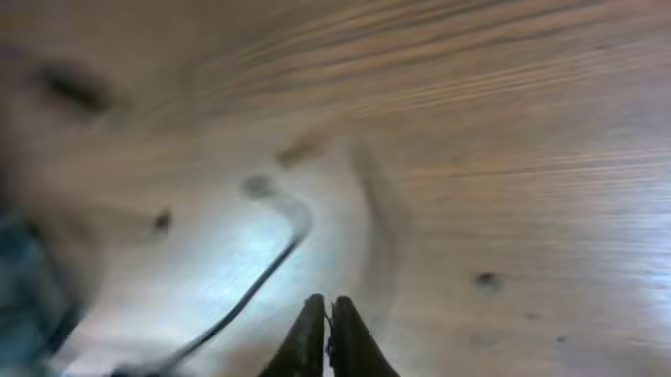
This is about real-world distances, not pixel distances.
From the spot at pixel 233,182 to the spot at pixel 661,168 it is 27.1 cm.
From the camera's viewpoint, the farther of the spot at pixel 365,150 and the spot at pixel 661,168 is the spot at pixel 365,150.
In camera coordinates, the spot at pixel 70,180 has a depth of 40.2 cm.
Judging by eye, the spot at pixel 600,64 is 15.9 cm from the camera.
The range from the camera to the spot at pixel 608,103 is 16.2 cm.
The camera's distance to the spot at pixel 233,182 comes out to 28.6 cm.
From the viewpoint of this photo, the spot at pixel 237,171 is 28.0 cm away.
